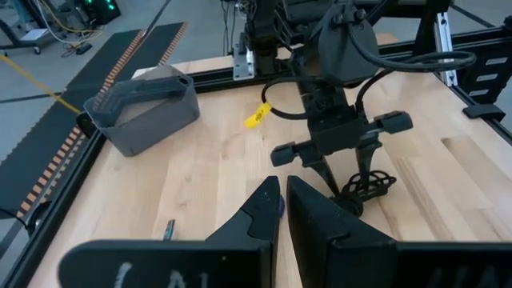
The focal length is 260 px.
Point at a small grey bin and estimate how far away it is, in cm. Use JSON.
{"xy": [122, 115], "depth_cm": 54.8}
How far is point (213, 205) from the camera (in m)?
0.399
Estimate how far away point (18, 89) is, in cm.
274.9
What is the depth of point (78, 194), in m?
0.452
